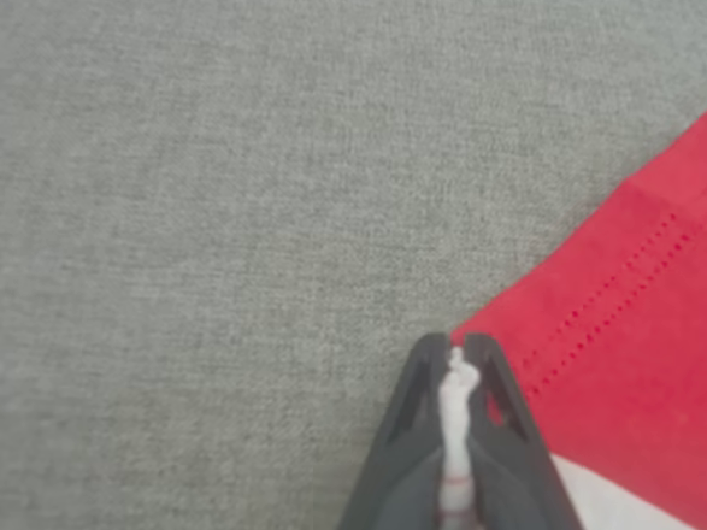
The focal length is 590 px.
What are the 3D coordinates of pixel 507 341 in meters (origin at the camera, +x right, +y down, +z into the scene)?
(0.028, 0.014, 0.105)

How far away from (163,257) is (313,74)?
5.7cm

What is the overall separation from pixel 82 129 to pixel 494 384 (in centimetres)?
9.9

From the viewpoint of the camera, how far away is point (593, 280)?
111 mm

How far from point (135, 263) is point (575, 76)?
0.365 ft

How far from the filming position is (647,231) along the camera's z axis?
0.378ft

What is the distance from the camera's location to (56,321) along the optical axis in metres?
0.110

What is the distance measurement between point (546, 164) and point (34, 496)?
0.113m

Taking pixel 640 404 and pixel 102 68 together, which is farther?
pixel 102 68

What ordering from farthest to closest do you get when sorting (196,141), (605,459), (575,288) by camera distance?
(196,141), (575,288), (605,459)

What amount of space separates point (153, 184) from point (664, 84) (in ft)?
0.412

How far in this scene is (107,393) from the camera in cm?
10.4

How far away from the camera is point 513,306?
110mm

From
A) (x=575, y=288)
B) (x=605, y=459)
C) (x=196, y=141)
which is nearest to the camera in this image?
(x=605, y=459)

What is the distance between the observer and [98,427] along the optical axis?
0.101 m

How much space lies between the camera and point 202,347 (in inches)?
4.23

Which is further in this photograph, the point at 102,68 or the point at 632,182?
the point at 102,68

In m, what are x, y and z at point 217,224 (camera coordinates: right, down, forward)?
(-0.025, -0.007, 0.121)

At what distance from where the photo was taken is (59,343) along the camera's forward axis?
0.108m

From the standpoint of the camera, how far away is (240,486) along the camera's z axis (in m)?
0.095

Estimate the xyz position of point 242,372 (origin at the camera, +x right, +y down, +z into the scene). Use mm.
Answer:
(-18, 19, 105)

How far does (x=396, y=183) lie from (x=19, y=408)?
0.254 ft

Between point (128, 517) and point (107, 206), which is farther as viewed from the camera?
point (107, 206)
